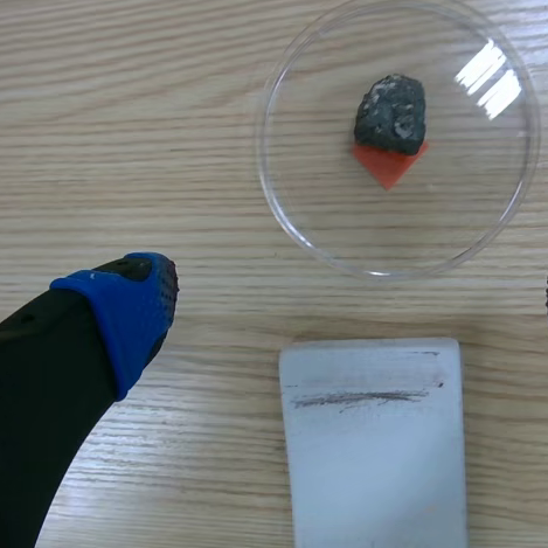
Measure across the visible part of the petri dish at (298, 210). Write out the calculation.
Real size ≈ 9.6 cm
Edges: (258, 134), (539, 134)
Apparent size = 539 − 258 = 281 px
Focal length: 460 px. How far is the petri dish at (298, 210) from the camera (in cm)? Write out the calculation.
Depth = focal length × real size / apparent size = 460 × 9.6 / 281 = 15.7 cm
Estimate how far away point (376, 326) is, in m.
0.166
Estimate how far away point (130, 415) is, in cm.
18.6
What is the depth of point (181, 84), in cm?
16.8
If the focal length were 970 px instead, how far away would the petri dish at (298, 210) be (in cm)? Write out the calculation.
Depth = focal length × real size / apparent size = 970 × 9.6 / 281 = 33.1 cm
